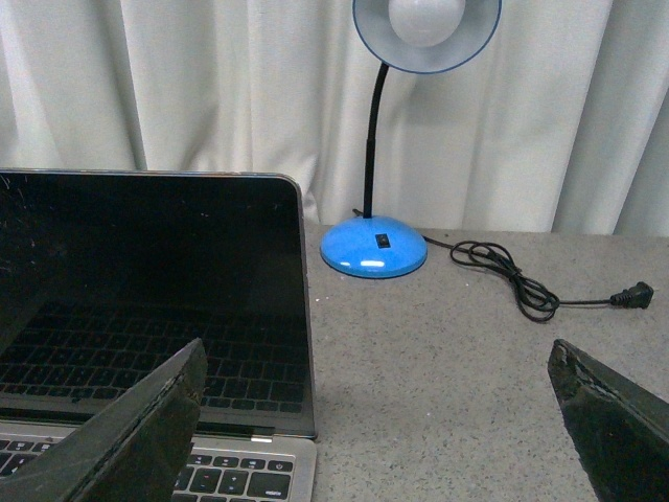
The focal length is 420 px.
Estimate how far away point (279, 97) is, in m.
0.546
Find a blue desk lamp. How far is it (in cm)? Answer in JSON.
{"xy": [414, 36], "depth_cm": 33.9}
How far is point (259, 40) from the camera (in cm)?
50.3
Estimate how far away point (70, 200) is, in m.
0.205
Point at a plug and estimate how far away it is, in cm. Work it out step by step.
Location: (638, 297)
Edge pixels: (612, 294), (651, 294)
Size in pixels = 651 - 612 = 39 px
Physical size ≈ 4.1 cm
Depth = focal length × physical size / size in pixels = 420 × 4.1 / 39 = 44.2 cm
